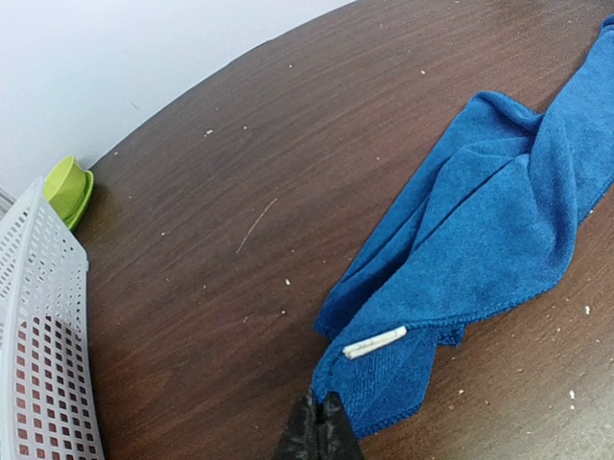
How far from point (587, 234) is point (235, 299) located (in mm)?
251

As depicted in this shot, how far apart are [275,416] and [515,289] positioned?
16.2 centimetres

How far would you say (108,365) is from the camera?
23.4 cm

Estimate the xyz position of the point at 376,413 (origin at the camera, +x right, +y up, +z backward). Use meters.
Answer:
(0.033, -0.093, -0.154)

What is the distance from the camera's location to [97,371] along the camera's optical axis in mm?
235

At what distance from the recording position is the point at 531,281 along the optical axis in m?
0.16

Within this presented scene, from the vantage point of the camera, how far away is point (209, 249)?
26.0 cm

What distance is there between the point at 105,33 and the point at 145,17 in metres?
0.07

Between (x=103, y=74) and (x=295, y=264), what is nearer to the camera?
(x=295, y=264)

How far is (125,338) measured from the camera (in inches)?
9.57

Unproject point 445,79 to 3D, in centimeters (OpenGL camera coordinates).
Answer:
(13.0, 16.0, -27.7)

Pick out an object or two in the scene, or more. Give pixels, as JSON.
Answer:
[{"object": "small white label", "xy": [374, 342]}]

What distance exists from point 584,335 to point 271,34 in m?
0.56

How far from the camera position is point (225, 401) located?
0.618ft

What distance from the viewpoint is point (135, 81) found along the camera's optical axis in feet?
1.37

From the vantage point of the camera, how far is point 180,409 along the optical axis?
0.19m

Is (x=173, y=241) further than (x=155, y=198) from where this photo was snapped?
No

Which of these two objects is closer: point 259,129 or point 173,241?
point 173,241
